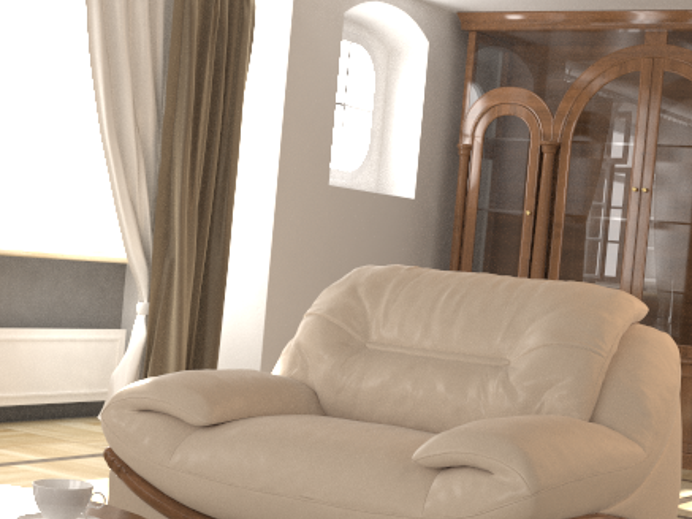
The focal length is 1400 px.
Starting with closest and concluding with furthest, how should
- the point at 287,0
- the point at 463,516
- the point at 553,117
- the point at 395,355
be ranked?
the point at 463,516, the point at 395,355, the point at 287,0, the point at 553,117

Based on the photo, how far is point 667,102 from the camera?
7084 millimetres

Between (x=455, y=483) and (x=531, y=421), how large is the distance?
10.5 inches

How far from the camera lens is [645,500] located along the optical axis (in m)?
3.59

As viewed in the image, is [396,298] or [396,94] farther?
[396,94]

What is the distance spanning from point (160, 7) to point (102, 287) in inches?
61.1

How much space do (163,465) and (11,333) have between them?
3060 millimetres

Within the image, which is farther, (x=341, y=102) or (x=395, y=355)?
(x=341, y=102)

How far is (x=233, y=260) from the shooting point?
679 cm

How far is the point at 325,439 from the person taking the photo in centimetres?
343

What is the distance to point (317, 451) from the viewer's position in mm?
3380

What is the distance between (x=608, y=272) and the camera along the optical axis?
7.22 meters

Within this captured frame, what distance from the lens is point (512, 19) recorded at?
758cm

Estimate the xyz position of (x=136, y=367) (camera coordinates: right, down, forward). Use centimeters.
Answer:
(-90, 47, 620)

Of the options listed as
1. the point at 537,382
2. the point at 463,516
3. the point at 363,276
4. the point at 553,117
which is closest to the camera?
the point at 463,516

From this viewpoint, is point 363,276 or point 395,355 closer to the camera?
point 395,355

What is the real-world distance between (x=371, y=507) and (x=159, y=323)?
3.12 meters

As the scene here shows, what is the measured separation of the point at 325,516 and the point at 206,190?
333 centimetres

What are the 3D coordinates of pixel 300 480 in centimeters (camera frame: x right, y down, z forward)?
(-11, 53, 336)

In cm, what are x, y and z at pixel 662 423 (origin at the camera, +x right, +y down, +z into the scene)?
(84, 43, 365)

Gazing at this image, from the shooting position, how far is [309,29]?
22.2ft

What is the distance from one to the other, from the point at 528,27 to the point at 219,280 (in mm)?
2300

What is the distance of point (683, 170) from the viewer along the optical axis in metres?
7.02
